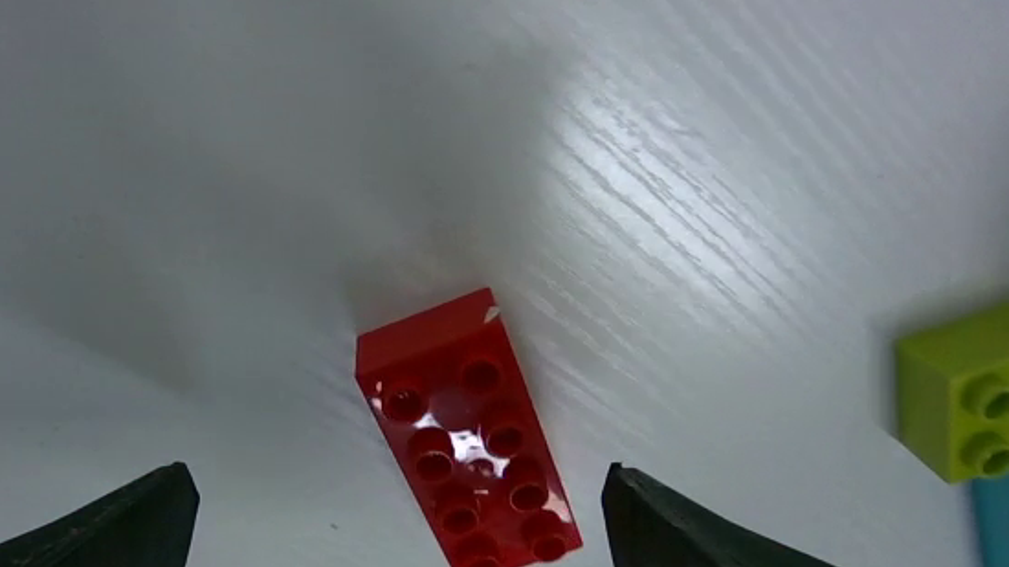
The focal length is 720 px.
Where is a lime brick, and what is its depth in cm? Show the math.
Pixel: (954, 364)
Edges: (952, 323), (952, 481)
Span in the image = 481 - 323 = 158 px
Actual span: about 3.7 cm
Distance = focal length * actual span / span in the image = 720 * 3.7 / 158 = 16.9 cm
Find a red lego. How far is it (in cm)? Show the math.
Pixel: (441, 377)
Edges: (402, 467), (537, 417)
Span in the image = sqrt((537 - 402)^2 + (467 - 417)^2) = 144 px
Actual span: about 3.0 cm
Distance = focal length * actual span / span in the image = 720 * 3.0 / 144 = 15.0 cm
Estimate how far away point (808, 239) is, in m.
0.154
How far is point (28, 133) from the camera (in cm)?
13.4
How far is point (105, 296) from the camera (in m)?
0.151
